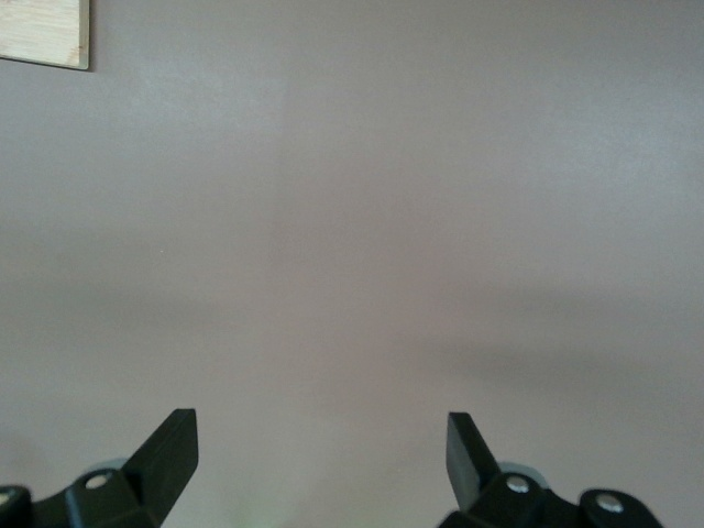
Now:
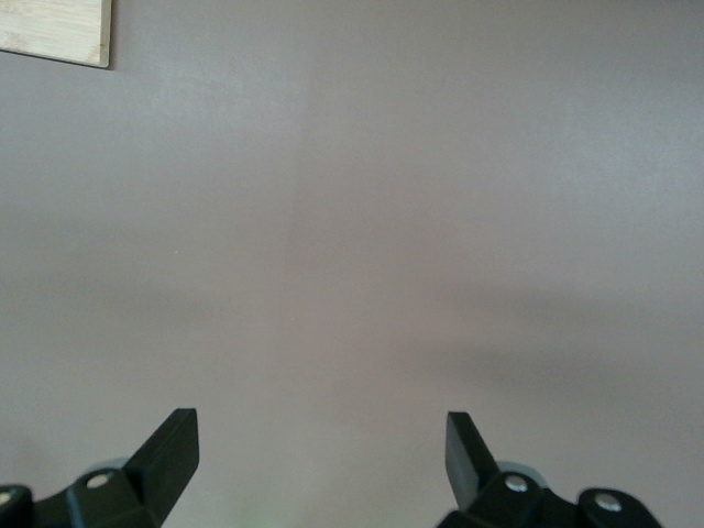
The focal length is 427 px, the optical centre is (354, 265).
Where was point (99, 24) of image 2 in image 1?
[77, 26]
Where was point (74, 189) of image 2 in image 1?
[59, 191]
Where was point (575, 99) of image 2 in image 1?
[553, 88]
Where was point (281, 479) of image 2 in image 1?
[273, 474]
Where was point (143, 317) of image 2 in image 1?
[131, 316]
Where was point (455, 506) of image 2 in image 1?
on the gripper
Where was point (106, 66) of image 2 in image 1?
[85, 68]
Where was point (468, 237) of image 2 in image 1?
[450, 228]
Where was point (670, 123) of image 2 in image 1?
[648, 110]
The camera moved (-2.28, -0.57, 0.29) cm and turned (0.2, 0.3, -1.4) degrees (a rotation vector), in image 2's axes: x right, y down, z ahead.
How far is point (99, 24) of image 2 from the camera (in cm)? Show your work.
In image 1: (77, 26)
Lens distortion: small
Corrected for the turn = (77, 26) rotated by (-0.2, -0.3, 1.4) degrees = (80, 20)
Parallax in x = 80 − 99 = -19 px
Pixels from centre = 80 − 354 = -274 px
Depth = (focal length × move right − pixels from centre × move ahead) ÷ parallax = (427 × (-2.28) − (-274) × 0.29) ÷ (-19) = (-973.56 − (-79.46)) ÷ (-19) = -894.1 ÷ (-19) = 47.1 cm
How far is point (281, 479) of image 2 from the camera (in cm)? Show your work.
In image 1: (273, 474)
Lens distortion: small
Corrected for the turn = (273, 474) rotated by (-0.2, -0.3, 1.4) degrees = (265, 474)
Parallax in x = 265 − 281 = -16 px
Pixels from centre = 265 − 354 = -89 px
Depth = (focal length × move right − pixels from centre × move ahead) ÷ parallax = (427 × (-2.28) − (-89) × 0.29) ÷ (-16) = (-973.56 − (-25.81)) ÷ (-16) = -947.75 ÷ (-16) = 59.2 cm
